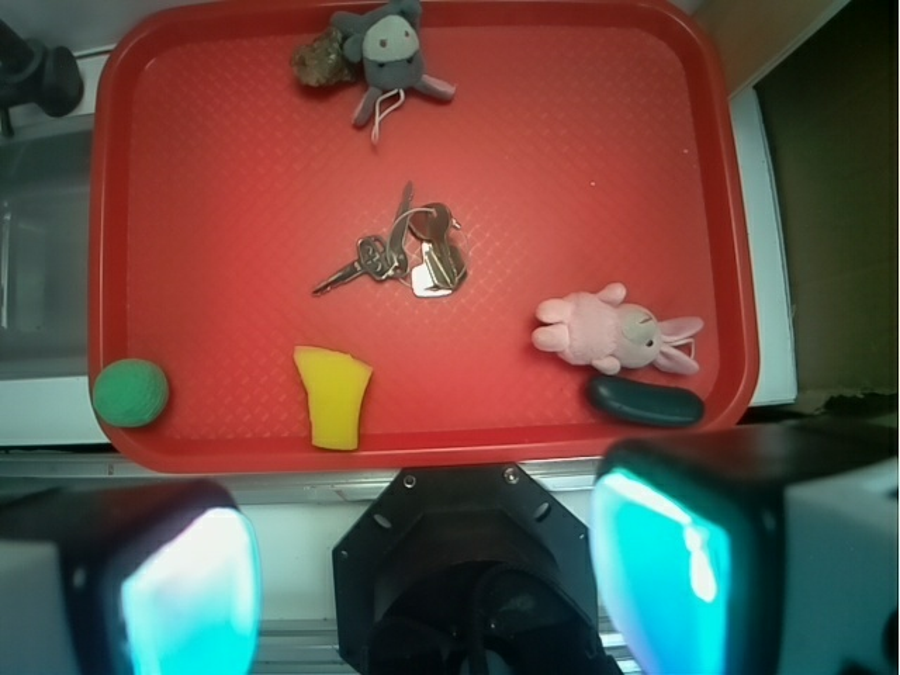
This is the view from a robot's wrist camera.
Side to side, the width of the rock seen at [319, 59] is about 3.2cm.
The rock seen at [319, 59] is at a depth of 27.1cm.
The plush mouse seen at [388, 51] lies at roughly 26.1cm from the camera.
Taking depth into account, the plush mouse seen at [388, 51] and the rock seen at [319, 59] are 4.4cm apart.
